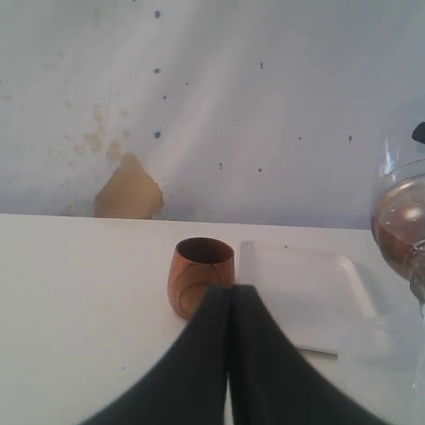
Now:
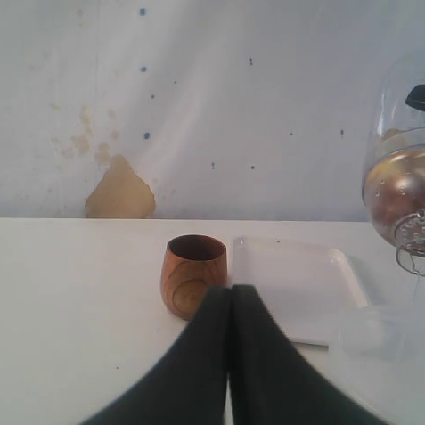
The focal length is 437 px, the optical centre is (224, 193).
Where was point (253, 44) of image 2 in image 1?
[267, 48]
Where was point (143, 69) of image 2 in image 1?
[157, 70]
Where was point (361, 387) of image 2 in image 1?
[366, 397]
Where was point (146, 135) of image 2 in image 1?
[157, 134]
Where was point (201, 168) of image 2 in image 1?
[211, 171]
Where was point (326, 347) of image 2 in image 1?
[335, 356]
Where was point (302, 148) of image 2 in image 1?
[312, 153]
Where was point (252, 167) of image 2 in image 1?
[259, 170]
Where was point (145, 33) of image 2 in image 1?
[160, 34]
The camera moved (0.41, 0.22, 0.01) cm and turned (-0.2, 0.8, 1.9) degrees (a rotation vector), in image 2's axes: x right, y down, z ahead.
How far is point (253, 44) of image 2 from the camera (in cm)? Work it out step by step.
In image 1: (267, 48)
Lens distortion: small
Corrected for the turn = (267, 48) rotated by (0.2, -0.8, -1.9) degrees = (256, 45)
Parallax in x = 256 − 253 = 3 px, too small to triangulate
Depth ≈ 58.3 cm
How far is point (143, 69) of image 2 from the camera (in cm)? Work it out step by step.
In image 1: (157, 70)
Lens distortion: small
Corrected for the turn = (157, 70) rotated by (0.2, -0.8, -1.9) degrees = (147, 70)
Parallax in x = 147 − 143 = 4 px, too small to triangulate
Depth ≈ 57.2 cm
